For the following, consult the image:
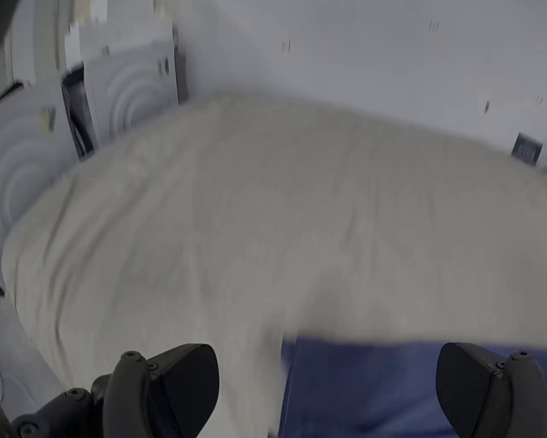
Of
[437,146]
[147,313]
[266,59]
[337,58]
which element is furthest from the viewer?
[266,59]

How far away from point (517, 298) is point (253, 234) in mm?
445

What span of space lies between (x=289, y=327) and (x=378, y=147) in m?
0.559

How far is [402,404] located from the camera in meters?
0.170

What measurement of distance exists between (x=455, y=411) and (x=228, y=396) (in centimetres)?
21.6

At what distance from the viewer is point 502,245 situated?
0.316m

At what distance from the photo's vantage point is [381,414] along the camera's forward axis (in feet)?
0.551

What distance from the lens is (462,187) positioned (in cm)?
46.6

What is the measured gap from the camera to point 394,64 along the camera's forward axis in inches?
32.24

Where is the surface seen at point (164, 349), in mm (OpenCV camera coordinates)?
(-134, 145, 239)

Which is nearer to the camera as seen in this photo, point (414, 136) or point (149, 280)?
point (149, 280)

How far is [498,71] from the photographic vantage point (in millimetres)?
590

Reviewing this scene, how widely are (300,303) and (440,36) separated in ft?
3.748

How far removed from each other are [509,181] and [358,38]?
84.2 centimetres

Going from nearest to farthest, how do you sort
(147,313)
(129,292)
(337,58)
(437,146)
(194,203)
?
(147,313)
(129,292)
(194,203)
(437,146)
(337,58)

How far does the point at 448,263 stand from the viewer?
0.985ft

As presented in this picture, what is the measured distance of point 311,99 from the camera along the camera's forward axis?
3.530ft

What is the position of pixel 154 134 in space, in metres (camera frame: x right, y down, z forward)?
(-0.406, -0.278, 0.731)

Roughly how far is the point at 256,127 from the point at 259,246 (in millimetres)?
491

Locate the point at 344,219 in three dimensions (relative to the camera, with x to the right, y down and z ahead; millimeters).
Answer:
(116, 0, 384)

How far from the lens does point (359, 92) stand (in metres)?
0.961

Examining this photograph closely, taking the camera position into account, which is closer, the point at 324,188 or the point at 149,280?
the point at 149,280

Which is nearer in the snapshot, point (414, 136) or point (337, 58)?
point (414, 136)
